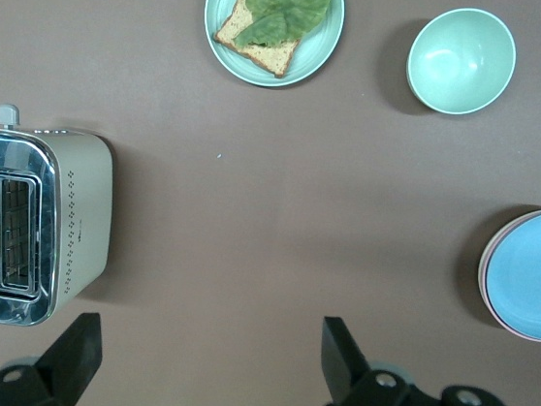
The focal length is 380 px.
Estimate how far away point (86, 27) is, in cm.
58.2
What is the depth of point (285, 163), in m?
0.586
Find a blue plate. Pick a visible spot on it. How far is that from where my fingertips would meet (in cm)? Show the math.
Where the fingertips would meet: at (212, 337), depth ≈ 16.4 cm
Blue plate: at (519, 276), depth ≈ 55.7 cm
Ahead = object depth - fingertip depth = 55.7 - 16.4 = 39.3 cm
Right of the fingertips ≈ 43.4 cm
Down from the fingertips ≈ 6.0 cm
Total distance = √(ahead² + right² + down²) = √(39.3² + 43.4² + 6.0²) = 58.9 cm
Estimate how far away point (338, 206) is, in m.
0.589
